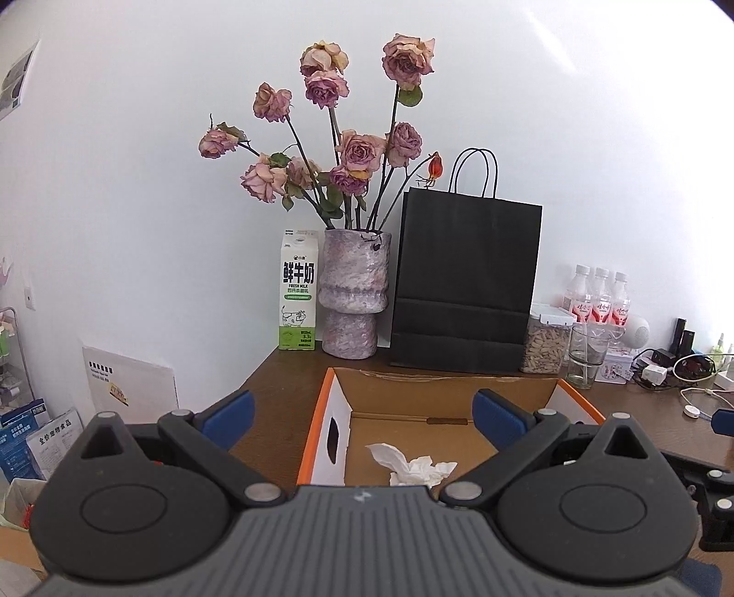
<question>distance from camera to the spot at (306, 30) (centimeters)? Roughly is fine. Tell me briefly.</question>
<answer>Along the camera's viewing axis, the spot at (306, 30) is 59cm out.</answer>
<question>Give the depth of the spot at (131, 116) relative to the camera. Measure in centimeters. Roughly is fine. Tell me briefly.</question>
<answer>The spot at (131, 116) appears at a camera distance of 67cm.</answer>
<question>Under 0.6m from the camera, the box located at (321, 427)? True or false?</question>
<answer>true</answer>
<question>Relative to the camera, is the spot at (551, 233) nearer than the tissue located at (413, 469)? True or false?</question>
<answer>false</answer>
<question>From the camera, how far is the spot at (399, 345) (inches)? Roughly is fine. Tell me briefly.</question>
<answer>In camera coordinates, the spot at (399, 345) has a depth of 24in.</answer>
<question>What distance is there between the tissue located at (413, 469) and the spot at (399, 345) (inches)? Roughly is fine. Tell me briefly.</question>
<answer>The real-world distance between the tissue located at (413, 469) and the spot at (399, 345) is approximately 13in.</answer>
